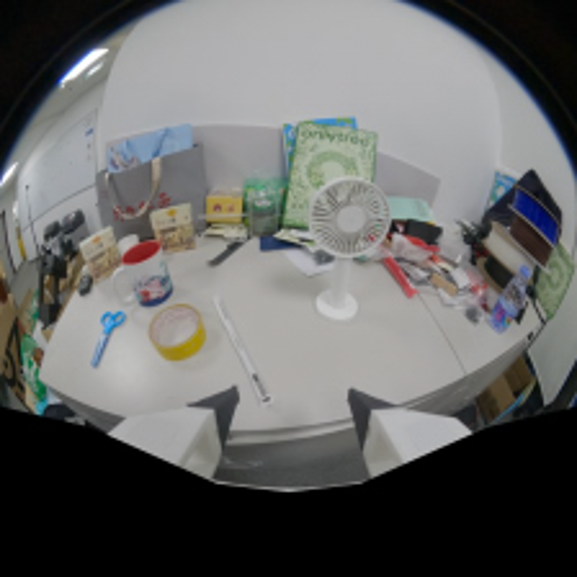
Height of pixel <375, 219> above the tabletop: 16.3 cm
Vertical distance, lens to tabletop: 25.8 cm
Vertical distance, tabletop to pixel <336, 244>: 12.4 cm
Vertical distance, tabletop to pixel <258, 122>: 30.0 cm
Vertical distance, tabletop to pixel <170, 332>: 0.0 cm
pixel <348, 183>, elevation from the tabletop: 20.6 cm
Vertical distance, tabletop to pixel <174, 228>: 6.6 cm
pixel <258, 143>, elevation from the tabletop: 23.6 cm
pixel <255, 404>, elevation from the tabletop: 0.0 cm
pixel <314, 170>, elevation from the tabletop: 17.2 cm
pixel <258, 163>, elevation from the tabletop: 17.4 cm
